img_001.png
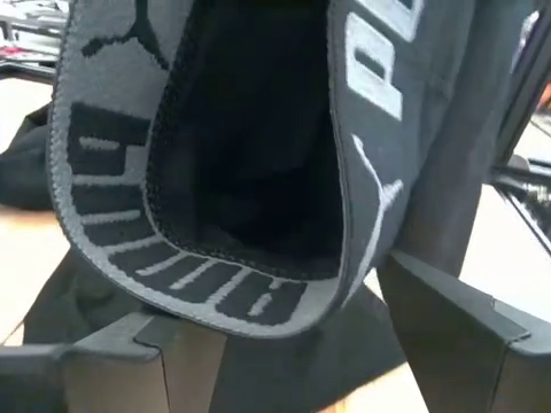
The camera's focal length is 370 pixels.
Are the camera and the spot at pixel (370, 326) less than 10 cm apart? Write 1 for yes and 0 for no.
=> 0
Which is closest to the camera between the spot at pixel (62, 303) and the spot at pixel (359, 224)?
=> The spot at pixel (359, 224).
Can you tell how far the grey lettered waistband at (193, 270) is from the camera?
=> Approx. 8.9 cm.
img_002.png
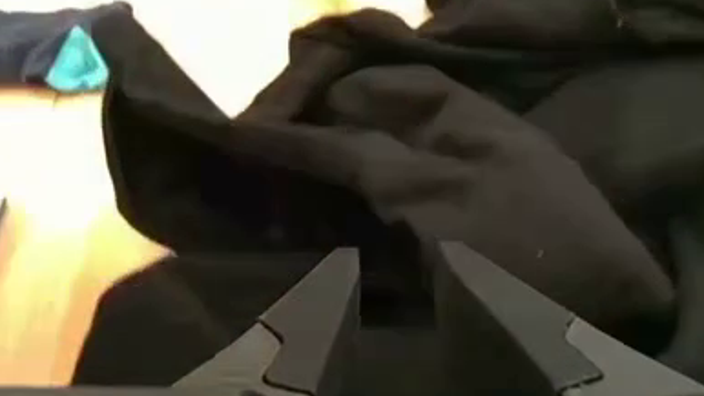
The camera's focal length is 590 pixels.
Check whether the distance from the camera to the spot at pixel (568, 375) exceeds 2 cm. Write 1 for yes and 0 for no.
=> 1
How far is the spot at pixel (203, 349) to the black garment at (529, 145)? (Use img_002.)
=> Approx. 10.6 cm.
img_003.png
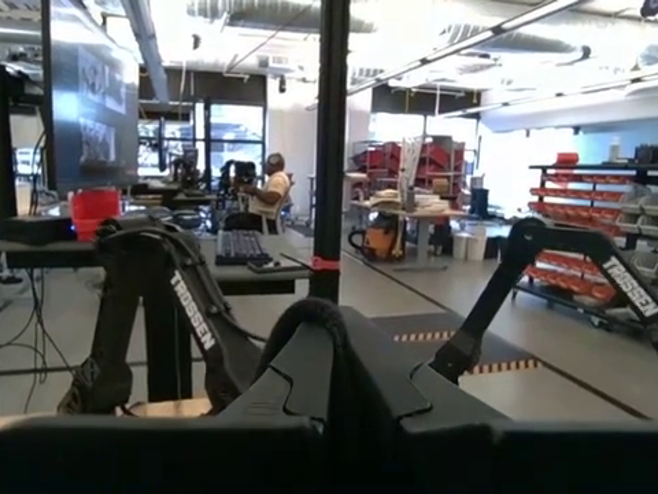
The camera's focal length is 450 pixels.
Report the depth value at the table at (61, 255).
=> Approx. 104.1 cm.
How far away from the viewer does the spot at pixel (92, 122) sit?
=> Approx. 107.7 cm.
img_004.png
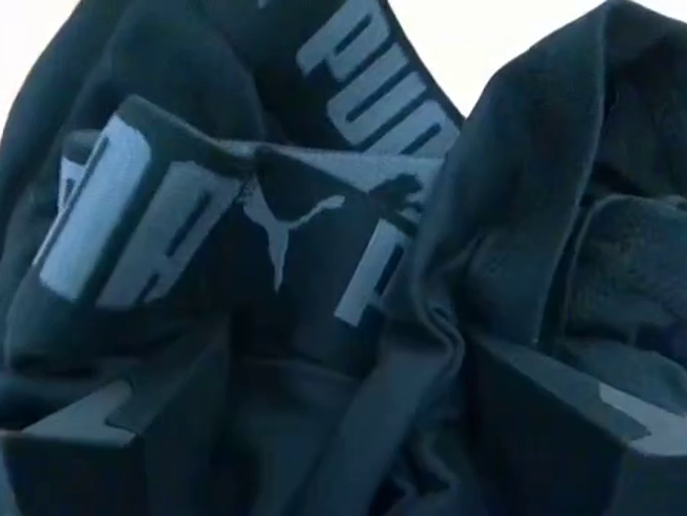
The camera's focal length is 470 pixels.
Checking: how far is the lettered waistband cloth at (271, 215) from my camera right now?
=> Approx. 9.5 cm.
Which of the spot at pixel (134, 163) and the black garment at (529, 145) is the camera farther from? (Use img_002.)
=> The spot at pixel (134, 163).
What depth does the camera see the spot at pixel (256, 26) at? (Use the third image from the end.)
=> Approx. 37.3 cm.
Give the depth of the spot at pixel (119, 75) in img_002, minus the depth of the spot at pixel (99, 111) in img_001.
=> 11.2 cm.
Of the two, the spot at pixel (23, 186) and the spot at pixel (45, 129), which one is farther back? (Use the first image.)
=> The spot at pixel (45, 129).
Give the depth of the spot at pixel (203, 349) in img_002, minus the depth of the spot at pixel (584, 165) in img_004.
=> 7.1 cm.
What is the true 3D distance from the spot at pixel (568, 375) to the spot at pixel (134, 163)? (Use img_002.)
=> Approx. 18.9 cm.
